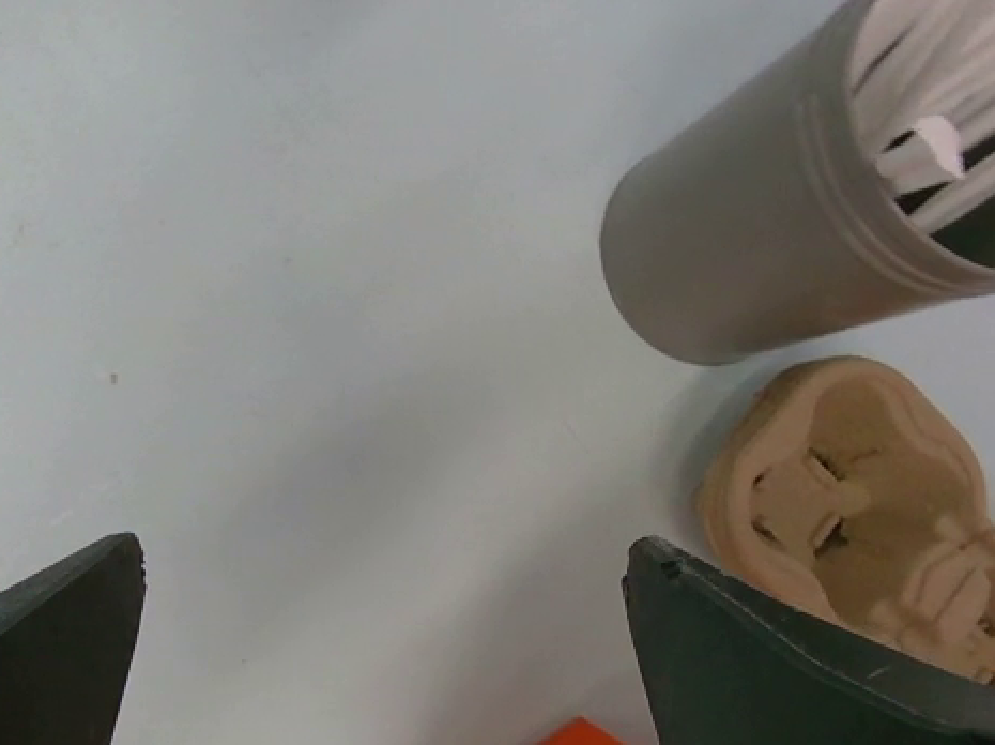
[request] The tan pulp cup carrier @ (x=882, y=521) sits on which side of the fingers, left or right?
[reply] Pretty sure it's right.
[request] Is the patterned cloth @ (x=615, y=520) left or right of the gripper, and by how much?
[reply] I don't see any patterned cloth in this image.
